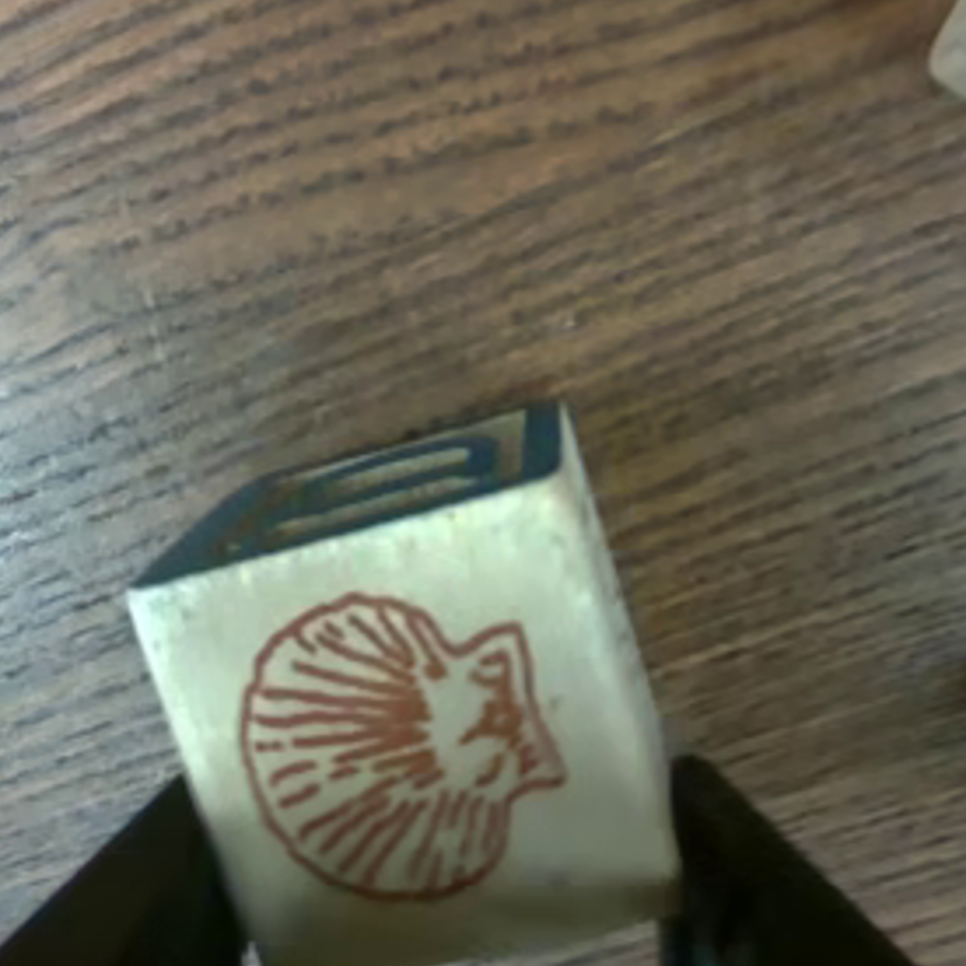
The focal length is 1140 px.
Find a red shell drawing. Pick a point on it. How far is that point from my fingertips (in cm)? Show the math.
Where the fingertips would meet: pixel (452, 809), depth ≈ 9.5 cm
Red shell drawing: pixel (400, 747), depth ≈ 7.5 cm
Forward = object depth - fingertip depth = 7.5 - 9.5 = -2.0 cm
Right of the fingertips ≈ -0.3 cm
Down from the fingertips ≈ -1.2 cm
Total distance = √(forward² + right² + down²) = √((-2.0)² + (-0.3)² + (-1.2)²) = 2.4 cm
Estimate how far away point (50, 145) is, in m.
0.098
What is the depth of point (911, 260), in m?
0.093
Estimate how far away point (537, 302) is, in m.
0.096
